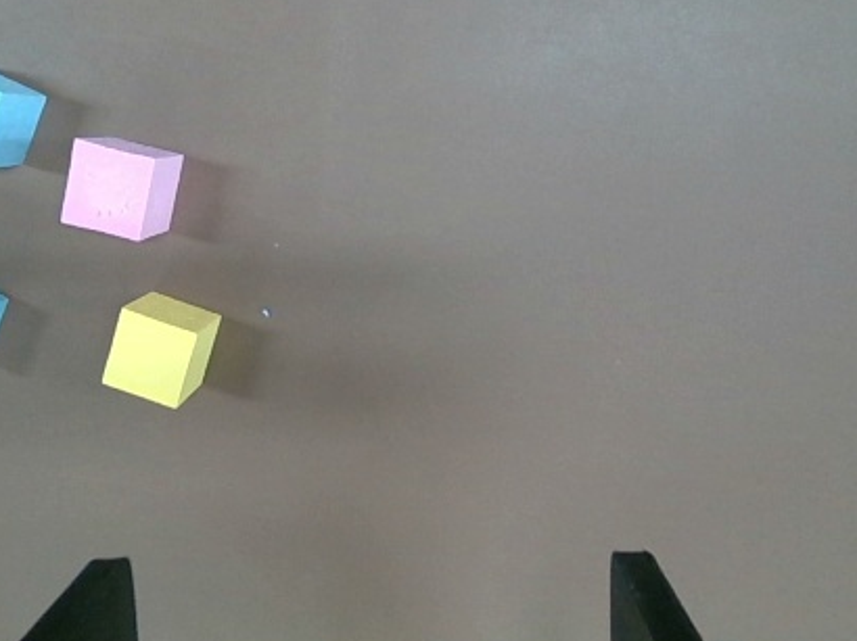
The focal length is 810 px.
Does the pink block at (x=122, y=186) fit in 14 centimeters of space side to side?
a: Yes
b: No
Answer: a: Yes
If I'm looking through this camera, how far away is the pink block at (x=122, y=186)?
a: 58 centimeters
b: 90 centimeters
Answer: a: 58 centimeters
